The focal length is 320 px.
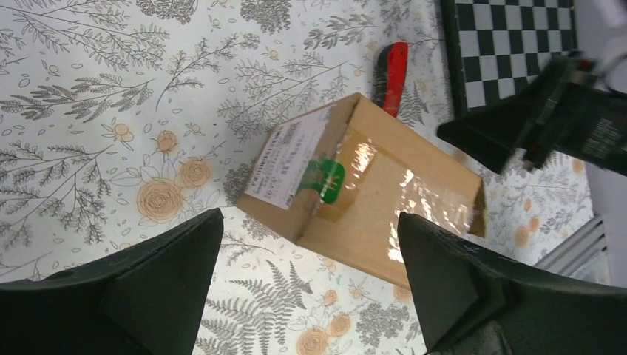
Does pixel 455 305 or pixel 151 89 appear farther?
pixel 151 89

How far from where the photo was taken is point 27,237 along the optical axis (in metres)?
0.258

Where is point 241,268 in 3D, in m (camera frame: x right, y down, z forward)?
(-0.078, 0.093, 0.335)

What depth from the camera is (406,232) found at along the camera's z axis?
139 mm

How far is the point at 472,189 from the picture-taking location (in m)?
0.221

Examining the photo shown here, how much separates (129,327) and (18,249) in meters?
0.268

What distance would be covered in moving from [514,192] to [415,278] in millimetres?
501

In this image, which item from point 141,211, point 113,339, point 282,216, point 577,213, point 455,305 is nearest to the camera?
point 113,339

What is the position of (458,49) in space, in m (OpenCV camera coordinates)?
(0.199, -0.182, 0.437)

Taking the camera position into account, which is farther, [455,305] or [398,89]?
[398,89]

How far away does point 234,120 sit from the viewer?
0.328m

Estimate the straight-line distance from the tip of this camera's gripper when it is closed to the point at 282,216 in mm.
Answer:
50

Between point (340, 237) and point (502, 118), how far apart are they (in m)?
0.198

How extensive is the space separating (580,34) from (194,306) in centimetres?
75.7

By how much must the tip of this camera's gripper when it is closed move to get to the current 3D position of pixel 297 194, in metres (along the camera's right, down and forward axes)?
(-0.008, -0.010, 0.041)

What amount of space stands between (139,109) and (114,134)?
31 millimetres

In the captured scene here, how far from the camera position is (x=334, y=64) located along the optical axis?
1.237 feet

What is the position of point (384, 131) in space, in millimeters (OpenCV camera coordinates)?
(42, -30, 189)

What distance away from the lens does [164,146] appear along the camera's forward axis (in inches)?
11.82

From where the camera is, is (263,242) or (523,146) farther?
(263,242)

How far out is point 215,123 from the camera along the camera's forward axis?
32.0cm

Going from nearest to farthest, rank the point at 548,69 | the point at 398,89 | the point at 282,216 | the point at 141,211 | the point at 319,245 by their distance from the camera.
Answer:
the point at 319,245, the point at 282,216, the point at 548,69, the point at 141,211, the point at 398,89

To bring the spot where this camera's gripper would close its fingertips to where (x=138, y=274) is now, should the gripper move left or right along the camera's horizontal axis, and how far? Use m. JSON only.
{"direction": "left", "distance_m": 0.042}

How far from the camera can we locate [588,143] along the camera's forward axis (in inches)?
9.95

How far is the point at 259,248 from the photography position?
1.125 ft

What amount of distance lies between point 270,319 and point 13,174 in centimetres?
26.9

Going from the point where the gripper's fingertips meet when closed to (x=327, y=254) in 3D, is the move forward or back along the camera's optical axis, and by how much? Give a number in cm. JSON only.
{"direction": "forward", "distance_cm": 2.7}
